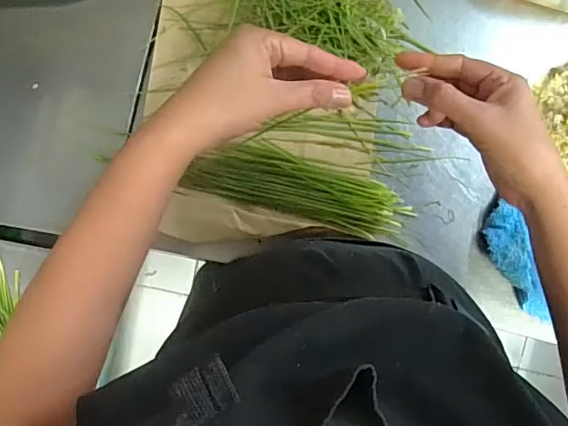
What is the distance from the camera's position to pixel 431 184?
0.48 meters

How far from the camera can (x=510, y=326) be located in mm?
478

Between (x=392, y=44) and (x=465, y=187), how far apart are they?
15.0 cm

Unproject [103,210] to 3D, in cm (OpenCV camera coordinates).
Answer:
(-10.7, -0.4, 30.5)

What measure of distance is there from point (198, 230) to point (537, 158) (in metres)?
0.27

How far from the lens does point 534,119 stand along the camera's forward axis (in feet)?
1.05

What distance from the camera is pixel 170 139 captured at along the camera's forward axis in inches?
12.38

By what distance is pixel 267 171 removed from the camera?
46.2cm

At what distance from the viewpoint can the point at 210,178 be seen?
46.5cm

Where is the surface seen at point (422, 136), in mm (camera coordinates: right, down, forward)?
(130, -75, 484)

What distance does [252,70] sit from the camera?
32.7cm

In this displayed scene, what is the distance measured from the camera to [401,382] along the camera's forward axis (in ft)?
0.71

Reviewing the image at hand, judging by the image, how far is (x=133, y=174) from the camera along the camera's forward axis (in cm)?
30.9

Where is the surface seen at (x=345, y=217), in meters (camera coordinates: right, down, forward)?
(0.053, 0.003, 0.457)
